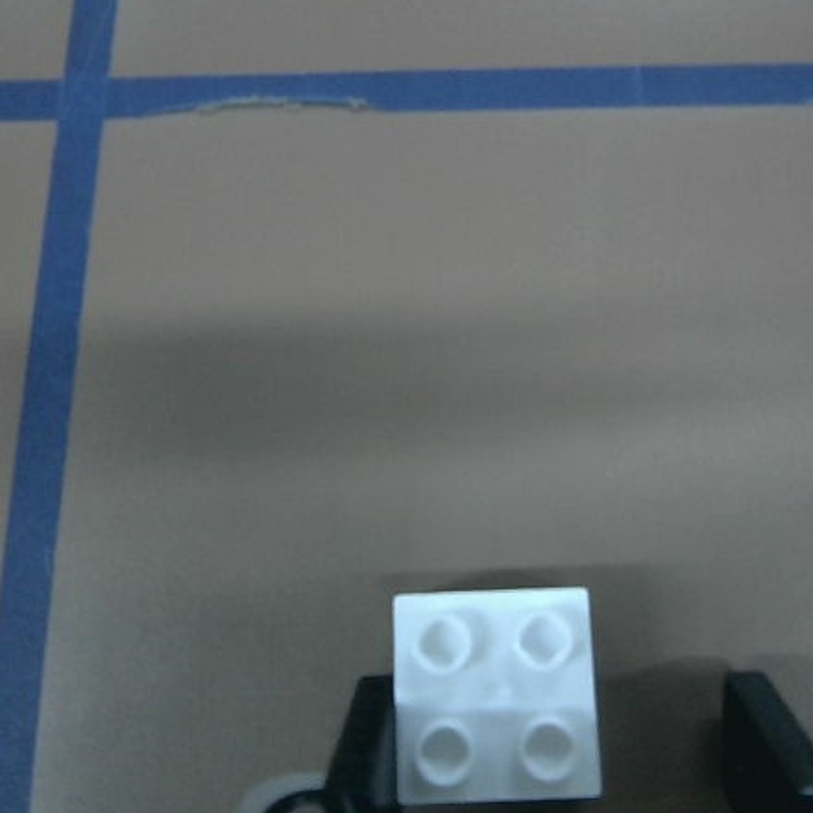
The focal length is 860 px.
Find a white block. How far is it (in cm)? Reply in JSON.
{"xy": [494, 666], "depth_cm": 13.9}
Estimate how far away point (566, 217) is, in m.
0.18
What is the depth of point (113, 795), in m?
0.15
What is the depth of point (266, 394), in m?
0.17
